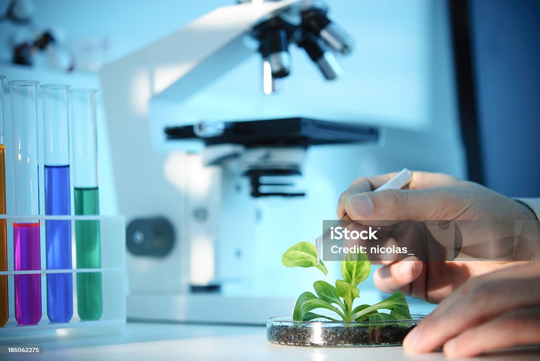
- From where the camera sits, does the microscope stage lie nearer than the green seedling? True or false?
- false
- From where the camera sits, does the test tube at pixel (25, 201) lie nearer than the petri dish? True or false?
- false
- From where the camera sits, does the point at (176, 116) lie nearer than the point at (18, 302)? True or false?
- false
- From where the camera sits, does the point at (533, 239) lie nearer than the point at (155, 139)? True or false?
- true
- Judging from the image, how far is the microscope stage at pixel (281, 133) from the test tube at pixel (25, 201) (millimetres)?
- about 213 mm
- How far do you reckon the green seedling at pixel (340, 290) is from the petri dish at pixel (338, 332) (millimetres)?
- about 25 mm
